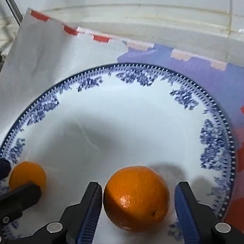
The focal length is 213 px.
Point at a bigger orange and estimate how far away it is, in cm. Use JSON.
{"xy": [135, 198], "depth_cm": 10.7}
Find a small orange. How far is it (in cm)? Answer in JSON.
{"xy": [27, 175], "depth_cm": 14.9}
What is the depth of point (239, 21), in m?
0.173
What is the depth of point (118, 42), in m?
0.245
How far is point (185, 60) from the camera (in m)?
0.214
